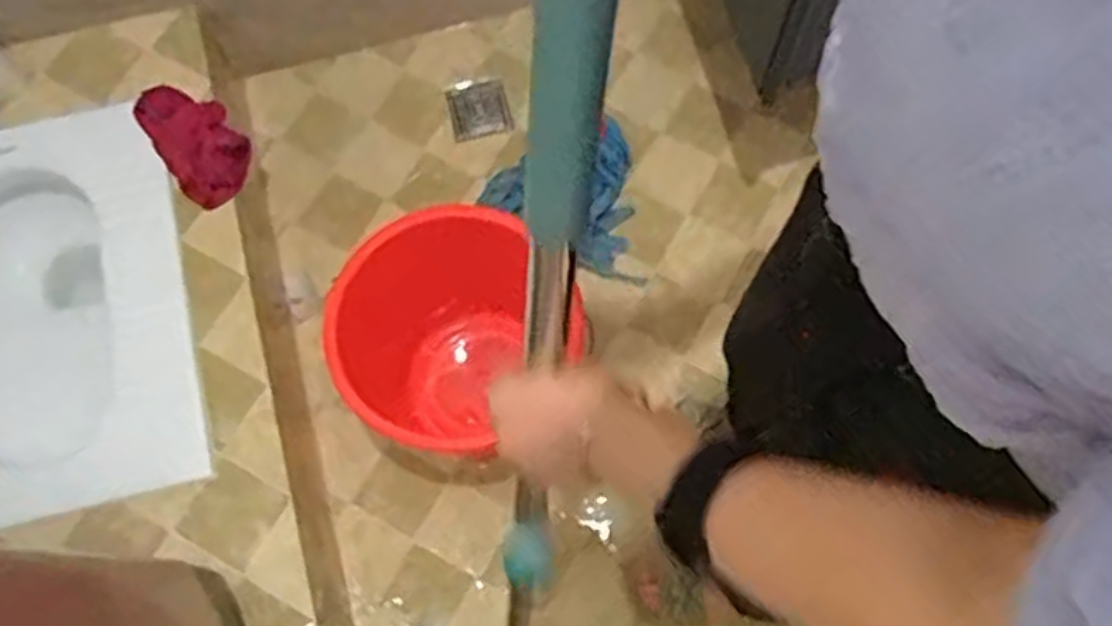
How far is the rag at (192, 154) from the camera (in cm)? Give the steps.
Endpoints: (162, 84), (234, 198)
Real size ≈ 18.3 cm
Apparent size = sqrt((234 - 162)^2 + (198 - 84)^2) = 135 px
Focal length ≈ 860 px
Distance from the camera = focal length * real size / apparent size = 860 * 18.3 / 135 = 116.6 cm
